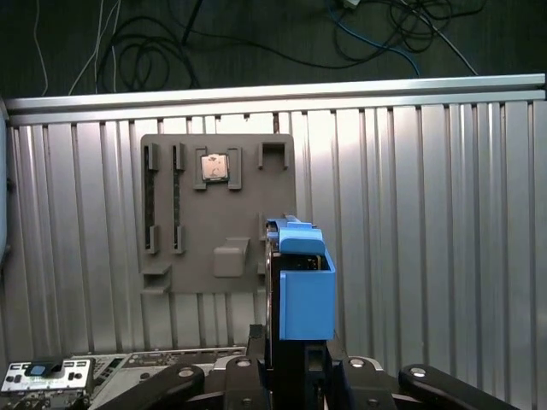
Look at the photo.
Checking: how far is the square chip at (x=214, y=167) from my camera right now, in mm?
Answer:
~447 millimetres
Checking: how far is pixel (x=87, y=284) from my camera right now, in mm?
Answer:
~473 millimetres
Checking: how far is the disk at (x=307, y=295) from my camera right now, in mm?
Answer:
~113 millimetres
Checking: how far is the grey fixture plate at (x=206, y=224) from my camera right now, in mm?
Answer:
~464 millimetres
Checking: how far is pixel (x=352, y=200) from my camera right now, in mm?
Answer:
~473 millimetres
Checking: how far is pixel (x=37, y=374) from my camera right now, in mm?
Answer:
~332 millimetres
